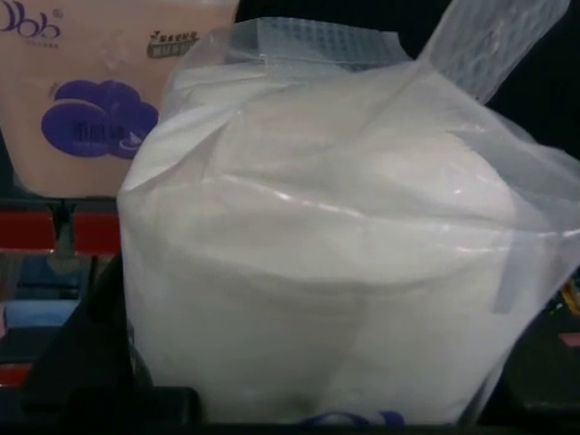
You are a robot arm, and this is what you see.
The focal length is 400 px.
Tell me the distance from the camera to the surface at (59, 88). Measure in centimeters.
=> 22.9 cm
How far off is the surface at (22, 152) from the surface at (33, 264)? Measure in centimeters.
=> 45.0 cm
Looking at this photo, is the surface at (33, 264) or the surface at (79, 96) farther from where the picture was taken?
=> The surface at (33, 264)
